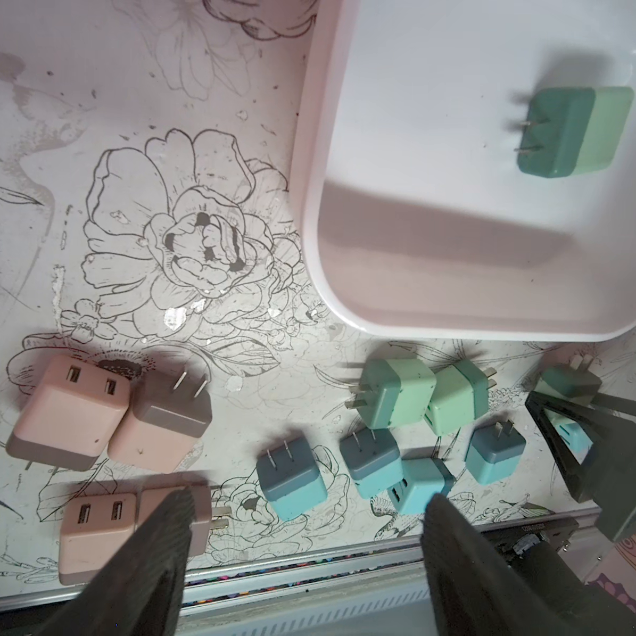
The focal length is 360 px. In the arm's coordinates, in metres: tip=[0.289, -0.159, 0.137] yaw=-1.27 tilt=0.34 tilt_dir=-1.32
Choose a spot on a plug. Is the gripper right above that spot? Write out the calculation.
Plug: at (73, 413)
Spot straight below the gripper: (234, 300)
Offset right in the image ≈ -0.084 m
Offset up in the image ≈ -0.032 m
Image right, in the arm's axes = (cos(yaw), sin(yaw)) = (cos(-1.27), sin(-1.27)) = (0.296, -0.955)
Image up, in the arm's axes = (-sin(yaw), cos(yaw)) = (0.955, 0.296)
Move = offset right * image right + offset up * image up = -0.084 * (0.296, -0.955) + (-0.032) * (0.955, 0.296) = (-0.055, 0.071) m
Target = tip + move = (0.289, -0.159) + (-0.055, 0.071) = (0.234, -0.088) m
Length of the move = sqrt((-0.055)^2 + 0.071^2) = 0.090 m
Lined up (within 0.02 m)? 0.090 >= 0.02, so no
